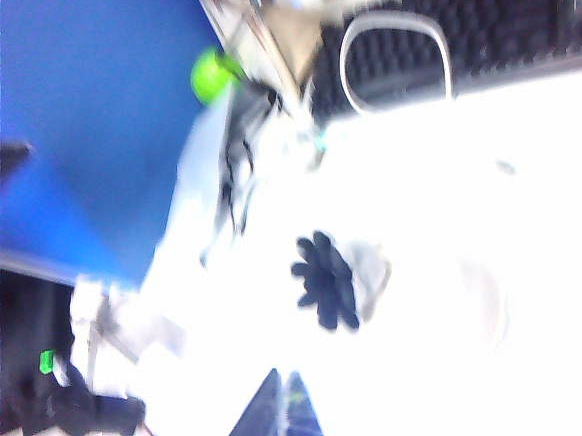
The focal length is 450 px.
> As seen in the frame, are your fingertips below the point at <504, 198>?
Yes
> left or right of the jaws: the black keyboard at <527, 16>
Right
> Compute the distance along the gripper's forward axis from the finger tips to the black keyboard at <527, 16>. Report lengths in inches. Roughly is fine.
14 inches
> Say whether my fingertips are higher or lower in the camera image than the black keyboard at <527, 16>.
Lower
